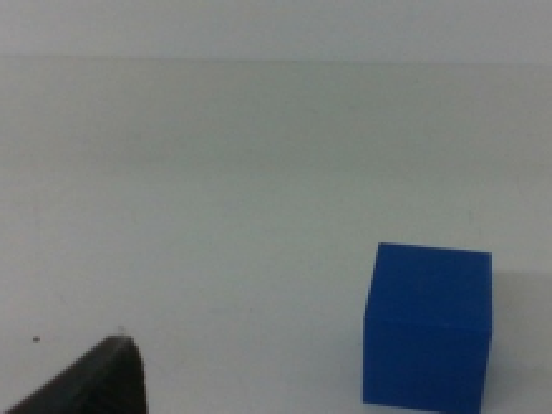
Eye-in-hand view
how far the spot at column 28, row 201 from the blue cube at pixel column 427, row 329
279 millimetres.
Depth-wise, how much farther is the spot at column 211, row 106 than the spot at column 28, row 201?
107 millimetres.
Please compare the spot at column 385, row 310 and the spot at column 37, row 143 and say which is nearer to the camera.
The spot at column 385, row 310.
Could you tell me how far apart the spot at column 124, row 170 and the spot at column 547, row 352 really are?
286 millimetres.
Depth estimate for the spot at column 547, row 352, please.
333 millimetres.
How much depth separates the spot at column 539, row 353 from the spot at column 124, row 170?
150 millimetres.
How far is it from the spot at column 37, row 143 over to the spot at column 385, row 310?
325 millimetres.
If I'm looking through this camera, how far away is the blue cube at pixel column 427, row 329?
274 millimetres.
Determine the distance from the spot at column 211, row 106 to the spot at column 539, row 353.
320 millimetres.
